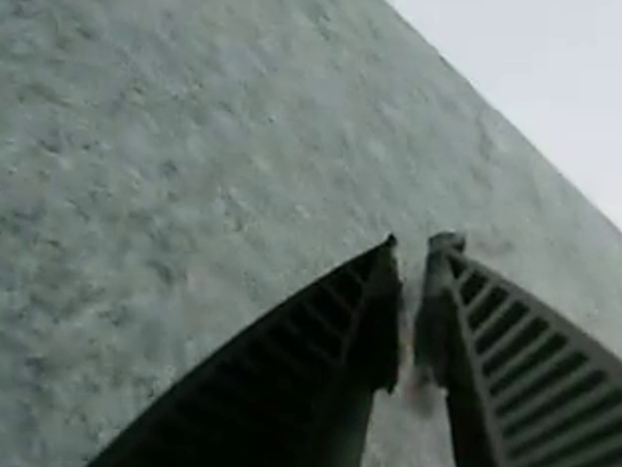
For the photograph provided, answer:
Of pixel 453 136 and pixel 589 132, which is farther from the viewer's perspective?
pixel 589 132

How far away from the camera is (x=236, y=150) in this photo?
1.034 feet

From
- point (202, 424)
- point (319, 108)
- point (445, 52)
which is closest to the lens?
point (202, 424)

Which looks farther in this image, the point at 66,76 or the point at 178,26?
the point at 178,26

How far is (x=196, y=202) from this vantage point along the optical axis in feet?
0.951

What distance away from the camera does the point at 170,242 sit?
0.899 feet

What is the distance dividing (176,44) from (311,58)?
73 mm

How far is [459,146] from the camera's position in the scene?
43.0cm

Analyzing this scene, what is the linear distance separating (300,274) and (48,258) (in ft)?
0.289

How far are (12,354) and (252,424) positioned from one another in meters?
0.137

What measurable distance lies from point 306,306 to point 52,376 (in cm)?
12.1

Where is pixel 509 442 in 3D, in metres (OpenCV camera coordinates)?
(0.021, 0.022, 0.097)

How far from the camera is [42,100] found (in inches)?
10.58

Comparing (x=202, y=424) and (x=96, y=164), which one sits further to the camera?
(x=96, y=164)

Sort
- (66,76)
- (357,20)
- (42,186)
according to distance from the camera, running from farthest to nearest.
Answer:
1. (357,20)
2. (66,76)
3. (42,186)

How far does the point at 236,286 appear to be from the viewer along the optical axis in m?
0.283

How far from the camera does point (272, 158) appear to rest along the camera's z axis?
1.070 feet

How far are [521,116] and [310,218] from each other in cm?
20.6

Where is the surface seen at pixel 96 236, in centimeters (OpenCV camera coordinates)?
(-5.8, 0.0, 25.8)

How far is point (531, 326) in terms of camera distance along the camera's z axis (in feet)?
0.384

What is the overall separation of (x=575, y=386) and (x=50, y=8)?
0.234 m

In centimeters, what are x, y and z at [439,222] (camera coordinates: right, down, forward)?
(5.5, -0.4, 38.2)

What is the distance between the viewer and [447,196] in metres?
0.397
